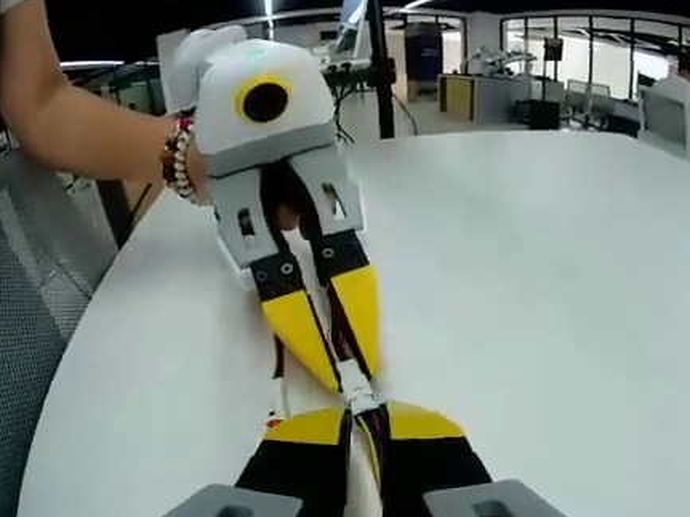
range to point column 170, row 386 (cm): 17
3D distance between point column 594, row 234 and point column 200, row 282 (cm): 36
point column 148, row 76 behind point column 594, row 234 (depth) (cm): 463
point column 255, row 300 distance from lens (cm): 23
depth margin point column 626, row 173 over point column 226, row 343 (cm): 21
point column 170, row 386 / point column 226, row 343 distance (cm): 5
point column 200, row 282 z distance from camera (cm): 26
